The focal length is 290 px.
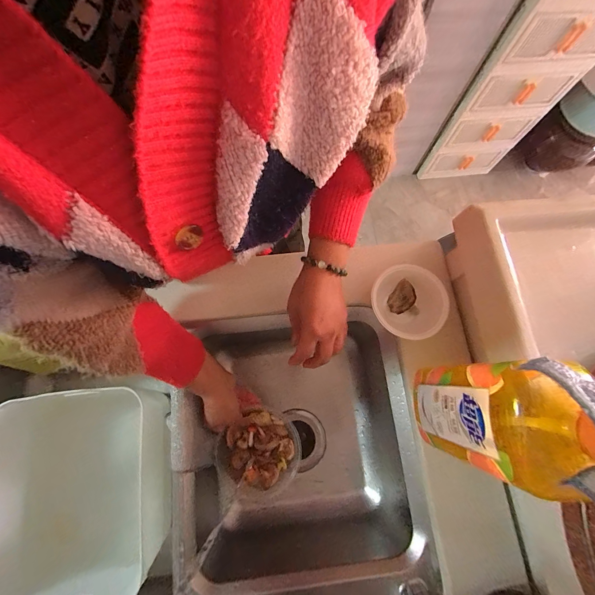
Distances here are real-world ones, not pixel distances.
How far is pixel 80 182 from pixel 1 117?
4.2 cm

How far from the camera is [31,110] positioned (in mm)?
150

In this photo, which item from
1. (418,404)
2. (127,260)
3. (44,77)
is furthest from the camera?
(418,404)

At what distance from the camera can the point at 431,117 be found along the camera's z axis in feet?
3.881

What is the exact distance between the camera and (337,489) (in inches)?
21.72

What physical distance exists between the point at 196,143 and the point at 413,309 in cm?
37.4

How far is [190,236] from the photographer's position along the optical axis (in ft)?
0.786

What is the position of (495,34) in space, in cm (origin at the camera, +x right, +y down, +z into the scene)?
(60.9, -80.9, 90.1)

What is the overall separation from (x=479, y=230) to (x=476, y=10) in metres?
1.024

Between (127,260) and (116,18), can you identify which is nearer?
(116,18)

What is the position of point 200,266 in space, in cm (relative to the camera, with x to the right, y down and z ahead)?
(-9.4, -3.0, 28.5)

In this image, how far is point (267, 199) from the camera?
0.820ft

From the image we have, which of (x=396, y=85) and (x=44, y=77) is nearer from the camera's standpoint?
(x=44, y=77)

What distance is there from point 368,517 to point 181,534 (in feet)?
1.026

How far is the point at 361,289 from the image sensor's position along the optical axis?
49.0cm

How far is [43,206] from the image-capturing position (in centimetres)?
17.3

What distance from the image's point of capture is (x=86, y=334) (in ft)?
0.962

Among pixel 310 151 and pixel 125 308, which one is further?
pixel 125 308

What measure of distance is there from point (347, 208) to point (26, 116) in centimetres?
27.7

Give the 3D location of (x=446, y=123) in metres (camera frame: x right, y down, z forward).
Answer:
(0.608, -0.714, 1.197)

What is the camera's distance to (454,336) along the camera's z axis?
0.464 m

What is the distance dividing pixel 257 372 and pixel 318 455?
20.0cm

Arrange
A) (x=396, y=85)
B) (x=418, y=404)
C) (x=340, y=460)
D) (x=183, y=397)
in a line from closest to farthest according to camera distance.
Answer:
1. (x=396, y=85)
2. (x=418, y=404)
3. (x=183, y=397)
4. (x=340, y=460)
